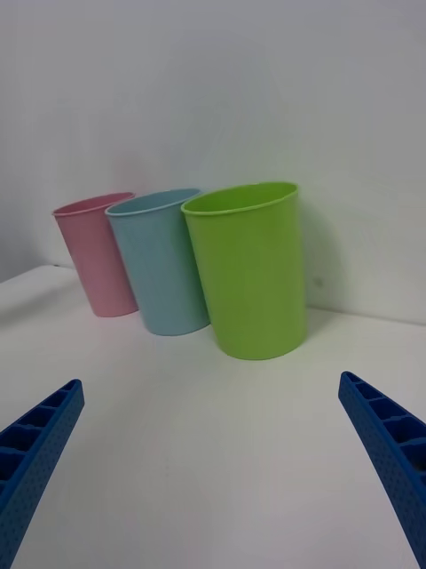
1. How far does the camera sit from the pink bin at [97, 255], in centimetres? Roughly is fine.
65
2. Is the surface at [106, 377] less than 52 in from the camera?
Yep
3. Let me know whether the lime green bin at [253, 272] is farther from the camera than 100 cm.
Nope
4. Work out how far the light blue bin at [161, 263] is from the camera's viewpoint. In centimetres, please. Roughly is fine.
55
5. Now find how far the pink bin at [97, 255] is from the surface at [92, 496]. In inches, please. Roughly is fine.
16
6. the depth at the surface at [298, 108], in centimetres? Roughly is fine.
48
